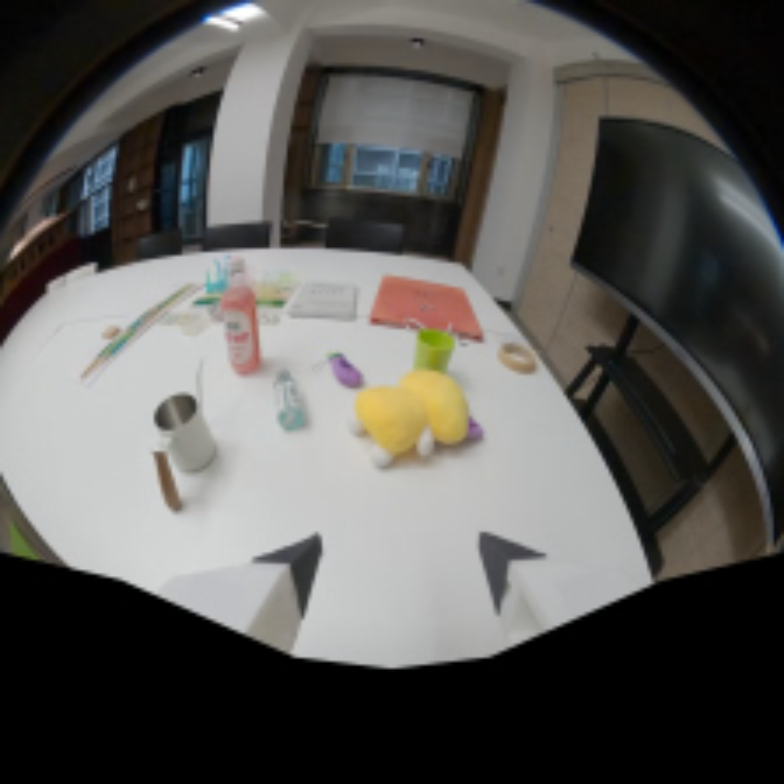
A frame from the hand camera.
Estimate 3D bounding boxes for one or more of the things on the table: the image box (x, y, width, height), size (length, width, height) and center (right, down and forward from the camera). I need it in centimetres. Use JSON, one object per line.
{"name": "yellow plush toy", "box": [350, 371, 133, 98], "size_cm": [15.2, 11.3, 8.8], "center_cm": [3.3, 4.5, 43.6]}

